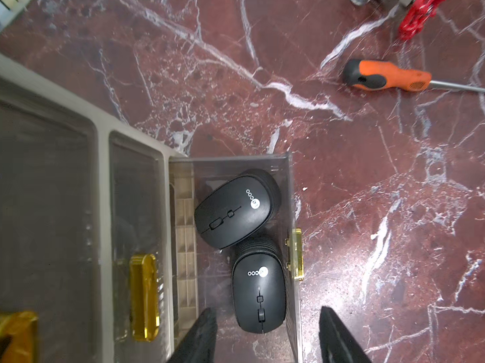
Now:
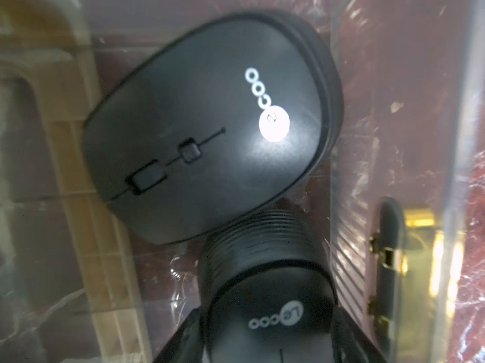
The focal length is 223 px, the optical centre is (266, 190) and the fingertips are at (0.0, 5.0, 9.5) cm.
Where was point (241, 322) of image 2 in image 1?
[245, 272]
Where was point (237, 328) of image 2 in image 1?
[243, 274]
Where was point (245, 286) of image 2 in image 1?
[246, 259]
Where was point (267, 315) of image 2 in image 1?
[254, 271]
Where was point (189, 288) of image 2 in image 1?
[220, 268]
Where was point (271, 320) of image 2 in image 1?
[255, 273]
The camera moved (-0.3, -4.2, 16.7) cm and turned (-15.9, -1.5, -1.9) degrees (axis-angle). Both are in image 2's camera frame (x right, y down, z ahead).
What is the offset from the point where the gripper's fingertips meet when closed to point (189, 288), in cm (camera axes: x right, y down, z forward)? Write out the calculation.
In image 1: (220, 268)
Lens distortion: small
With the camera's turn undone = (220, 268) rotated by (15.9, 1.5, 1.9) degrees = (227, 202)
Shift in y = 202 - 288 = -86 px
Pixels from centre = 202 - 190 = 12 px
Depth = (focal length * move down - pixels from centre * move ahead) / shift = (223 * (-4.2) - 12 * 16.7) / (-86) = (-936.6 - 200.4) / (-86) = -1137 / (-86) = 13.2 cm
Right of the camera ≈ -4.6 cm
Down from the camera ≈ 5.5 cm
From the fingertips = (right, down, depth) - fingertips = (-4.6, 5.5, 13.2) - (0.0, 5.0, 9.5) = (-4.6, 0.5, 3.7) cm
Between the fingers? no
